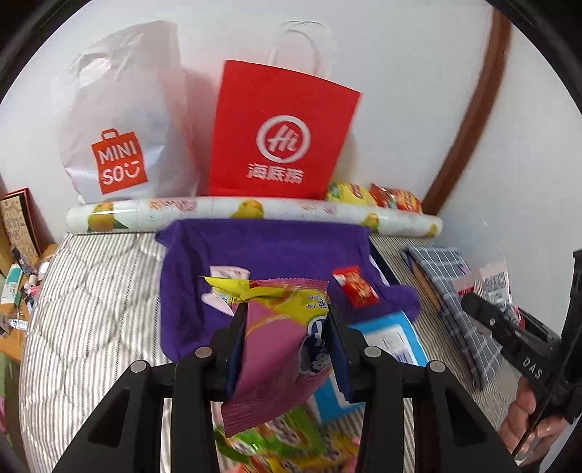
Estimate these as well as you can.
I need to know which of the green-and-yellow snack packet and the white Miniso bag at (123,120) is farther from the camera.
Answer:
Probably the white Miniso bag.
From the camera, how far is the red paper bag at (280,131)?
Answer:
0.315 m.
Find the depth of the blue box.
Answer:
Looks like 0.212 m.
Longest side of the small red wrapper — how long?
Answer:
I make the small red wrapper about 0.068 m.
Tell me: the pink-and-yellow snack bag at (276,346) or the purple towel, which is nearer the camera?
Answer:
I'd say the pink-and-yellow snack bag.
